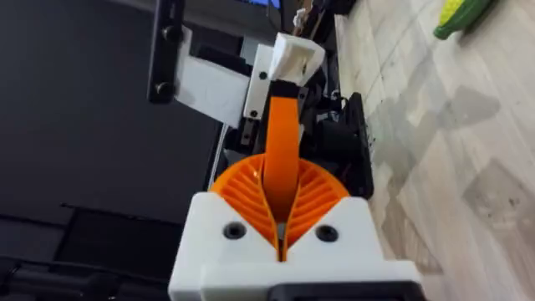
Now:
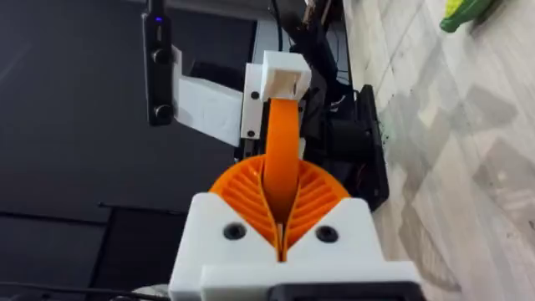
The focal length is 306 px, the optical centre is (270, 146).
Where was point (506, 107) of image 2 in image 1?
[490, 104]
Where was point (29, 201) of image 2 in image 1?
out of view
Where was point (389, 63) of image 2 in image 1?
[380, 72]
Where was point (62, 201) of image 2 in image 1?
[19, 199]
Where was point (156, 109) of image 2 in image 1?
[158, 86]
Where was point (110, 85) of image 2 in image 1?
[87, 83]
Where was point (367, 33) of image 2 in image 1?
[358, 46]
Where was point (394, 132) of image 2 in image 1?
[382, 134]
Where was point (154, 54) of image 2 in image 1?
[164, 31]
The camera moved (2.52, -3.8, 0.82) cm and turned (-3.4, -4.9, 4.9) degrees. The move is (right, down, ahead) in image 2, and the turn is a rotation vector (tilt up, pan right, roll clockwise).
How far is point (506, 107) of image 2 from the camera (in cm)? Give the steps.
Match in image 1: (490, 104)
Lens distortion: small
With the camera's turn undone = (490, 104) rotated by (3.4, 4.9, -4.9) degrees = (530, 60)
Parallax in y = 60 - 107 = -47 px
Pixels from centre = 60 - 146 = -86 px
Depth = (focal length × move down - pixels from centre × move ahead) / parallax = (306 × (-3.8) - (-86) × 0.82) / (-47) = (-1162.8 - (-70.52)) / (-47) = -1092.28 / (-47) = 23.2 cm
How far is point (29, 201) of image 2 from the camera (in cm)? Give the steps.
Match in image 1: out of view, so can't triangulate
Estimated depth ≈ 230.3 cm
